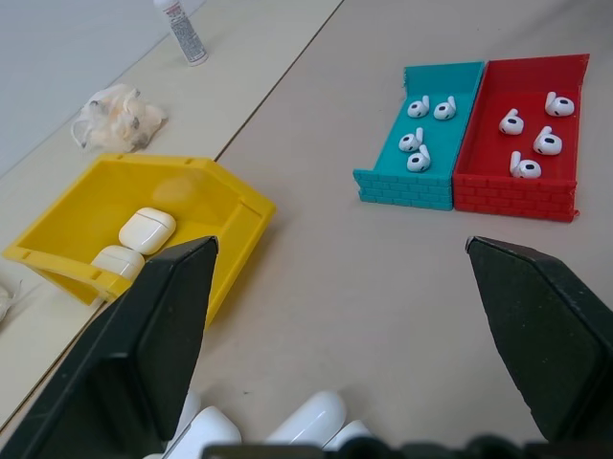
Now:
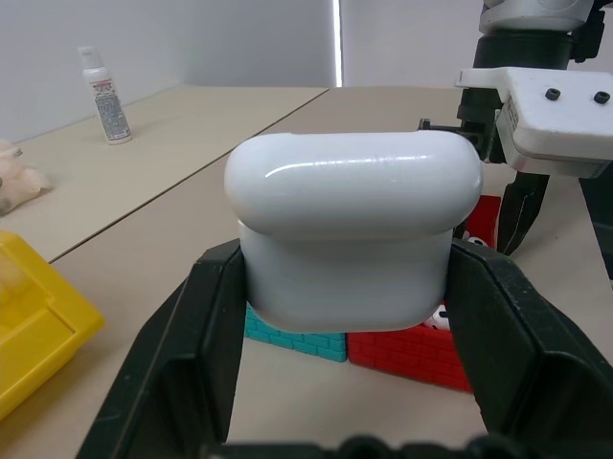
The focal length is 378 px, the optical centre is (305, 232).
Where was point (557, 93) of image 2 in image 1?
out of view
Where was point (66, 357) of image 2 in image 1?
[259, 234]
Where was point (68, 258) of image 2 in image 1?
hidden
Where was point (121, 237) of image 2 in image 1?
[245, 148]
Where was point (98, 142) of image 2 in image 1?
[180, 66]
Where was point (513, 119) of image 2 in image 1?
out of view
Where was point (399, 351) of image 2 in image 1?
[495, 196]
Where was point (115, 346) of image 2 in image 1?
[282, 225]
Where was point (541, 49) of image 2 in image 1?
out of view
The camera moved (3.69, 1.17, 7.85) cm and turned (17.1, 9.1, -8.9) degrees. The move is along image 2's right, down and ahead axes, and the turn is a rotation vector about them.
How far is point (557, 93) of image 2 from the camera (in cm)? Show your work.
Same point in image 1: out of view, so can't triangulate
Depth by eye ≈ 15.7 cm
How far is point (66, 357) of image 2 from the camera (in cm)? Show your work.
Same point in image 1: (259, 234)
Lens distortion: small
Without the rotation = (259, 234) rotated by (-17.1, -9.1, 8.9) degrees = (184, 339)
Parallax in x = 184 - 66 = 118 px
Pixels from centre = 184 - 305 = -121 px
Depth = (focal length × move right - pixels from centre × move ahead) / parallax = (378 × 3.69 - (-121) × 7.85) / 118 = (1394.82 - (-949.85)) / 118 = 2344.67 / 118 = 19.9 cm
